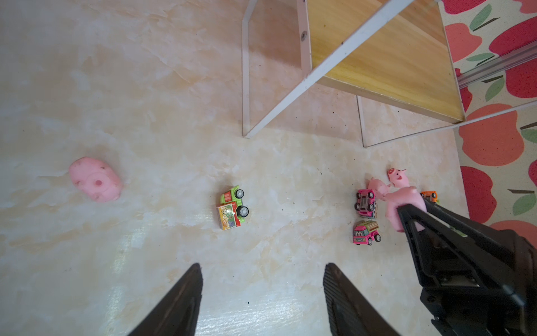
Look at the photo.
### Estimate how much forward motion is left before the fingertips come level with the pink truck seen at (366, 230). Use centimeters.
19

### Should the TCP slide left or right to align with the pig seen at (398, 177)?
right

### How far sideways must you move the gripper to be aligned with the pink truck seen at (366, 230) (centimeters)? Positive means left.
-19

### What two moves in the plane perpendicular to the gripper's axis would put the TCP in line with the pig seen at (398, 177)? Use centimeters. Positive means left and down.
(-30, 13)

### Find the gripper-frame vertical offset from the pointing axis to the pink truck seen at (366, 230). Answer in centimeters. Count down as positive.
17

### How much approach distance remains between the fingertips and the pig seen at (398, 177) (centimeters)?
30

